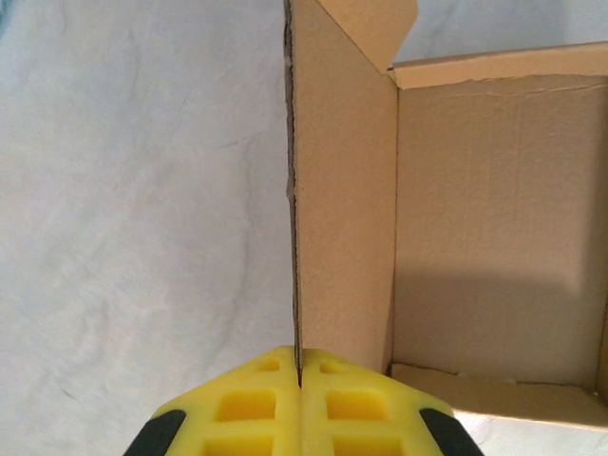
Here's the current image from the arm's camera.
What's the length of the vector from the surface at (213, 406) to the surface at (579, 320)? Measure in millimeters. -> 276 millimeters
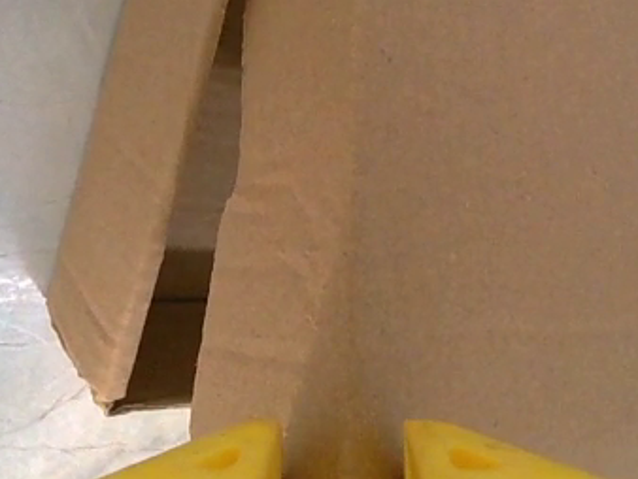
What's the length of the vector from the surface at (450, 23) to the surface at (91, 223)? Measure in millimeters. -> 84 millimeters
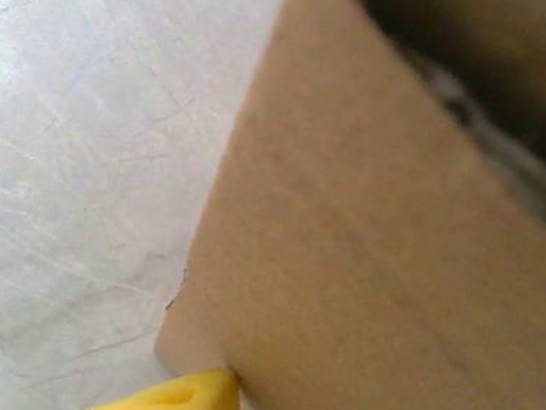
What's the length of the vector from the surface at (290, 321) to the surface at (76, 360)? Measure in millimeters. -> 88 millimeters
